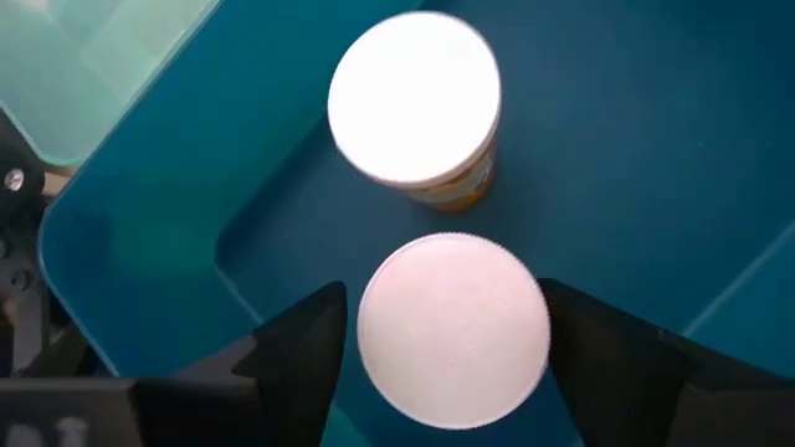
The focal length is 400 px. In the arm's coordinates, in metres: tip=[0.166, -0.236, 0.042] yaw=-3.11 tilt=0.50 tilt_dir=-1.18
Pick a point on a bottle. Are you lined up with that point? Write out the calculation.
Bottle: pixel (454, 325)
Where the gripper would land: (438, 297)
Offset right in the picture ≈ 0.005 m
Offset up in the picture ≈ -0.006 m
Picture right, in the arm's axes = (cos(yaw), sin(yaw)) = (cos(-3.11), sin(-3.11)) = (-1.000, -0.032)
Picture up, in the arm's axes = (-sin(yaw), cos(yaw)) = (0.032, -1.000)
Move = offset right * picture right + offset up * picture up = 0.005 * (-1.000, -0.032) + (-0.006) * (0.032, -1.000) = (-0.005, 0.006) m
Goal = tip + move = (0.166, -0.236) + (-0.005, 0.006) = (0.161, -0.230) m
Distance to move = sqrt((-0.005)^2 + 0.006^2) = 0.008 m
Lined up (within 0.02 m)? 0.008 < 0.02, so yes
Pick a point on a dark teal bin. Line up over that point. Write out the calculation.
Dark teal bin: pixel (646, 148)
Where the gripper would land: (438, 297)
Offset right in the picture ≈ 0.076 m
Offset up in the picture ≈ 0.055 m
Picture right, in the arm's axes = (cos(yaw), sin(yaw)) = (cos(-3.11), sin(-3.11)) = (-1.000, -0.032)
Picture up, in the arm's axes = (-sin(yaw), cos(yaw)) = (0.032, -1.000)
Move = offset right * picture right + offset up * picture up = 0.076 * (-1.000, -0.032) + 0.055 * (0.032, -1.000) = (-0.074, -0.057) m
Goal = tip + move = (0.166, -0.236) + (-0.074, -0.057) = (0.092, -0.293) m
Distance to move = sqrt((-0.074)^2 + (-0.057)^2) = 0.093 m
Lined up before moving (within 0.02 m)? 0.093 >= 0.02, so no
